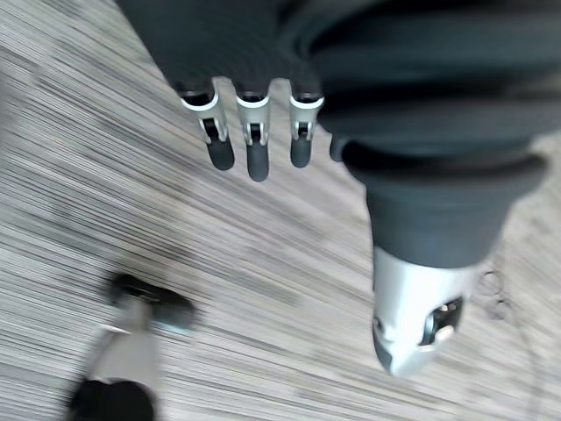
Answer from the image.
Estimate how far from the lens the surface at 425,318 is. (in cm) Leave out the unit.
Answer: 18.9
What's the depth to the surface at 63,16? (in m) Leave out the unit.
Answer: 0.456
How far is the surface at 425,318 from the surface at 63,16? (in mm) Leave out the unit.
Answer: 691
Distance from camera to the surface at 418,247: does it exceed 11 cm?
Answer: Yes.
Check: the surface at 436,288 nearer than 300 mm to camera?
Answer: Yes.
